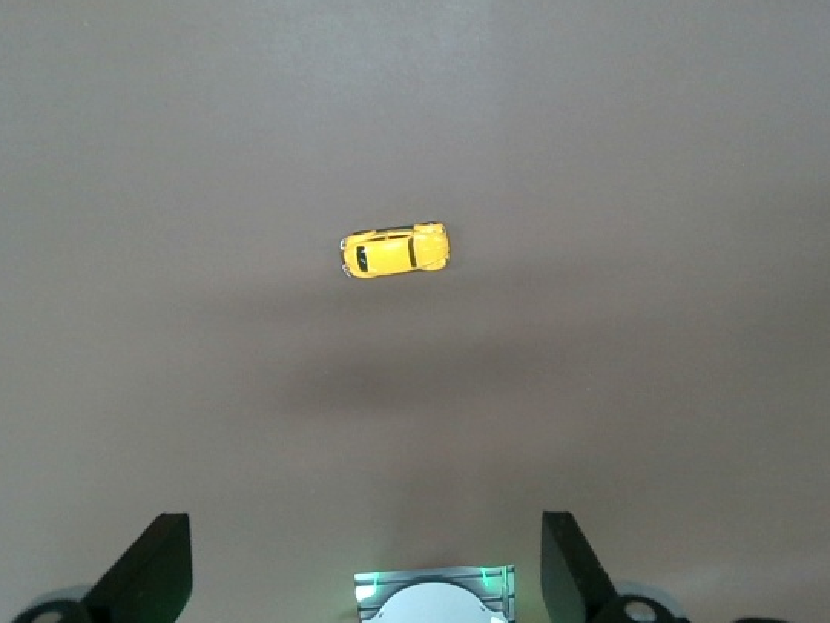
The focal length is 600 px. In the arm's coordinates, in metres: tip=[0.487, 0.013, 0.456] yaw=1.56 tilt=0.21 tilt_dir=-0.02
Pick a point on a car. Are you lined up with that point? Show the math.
Car: pixel (375, 252)
Spot straight below the gripper: (395, 222)
Offset right in the image ≈ -0.020 m
Offset up in the image ≈ -0.023 m
Image right, in the arm's axes = (cos(yaw), sin(yaw)) = (cos(1.56), sin(1.56)) = (0.011, 1.000)
Image up, in the arm's axes = (-sin(yaw), cos(yaw)) = (-1.000, 0.011)
Move = offset right × image right + offset up × image up = -0.020 × (0.011, 1.000) + (-0.023) × (-1.000, 0.011) = (0.023, -0.020) m
Target = tip + move = (0.487, 0.013) + (0.023, -0.020) = (0.510, -0.007) m
Distance to move = √(0.023² + (-0.020)²) = 0.030 m
Lined up (within 0.02 m)? 0.030 ≥ 0.02, so no
